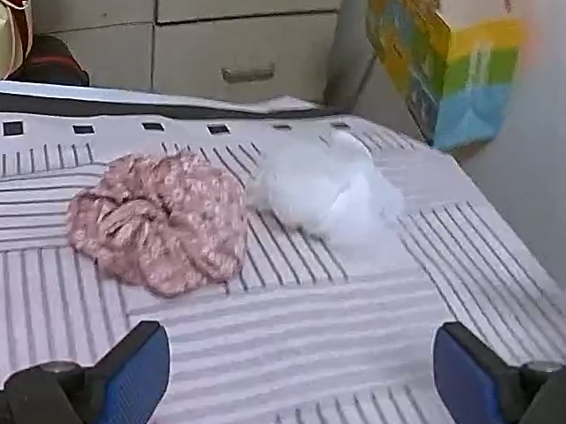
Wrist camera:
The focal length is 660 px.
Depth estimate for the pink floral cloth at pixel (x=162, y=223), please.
Approx. 0.346 m

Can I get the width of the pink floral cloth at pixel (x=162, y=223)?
Approx. 0.101 m

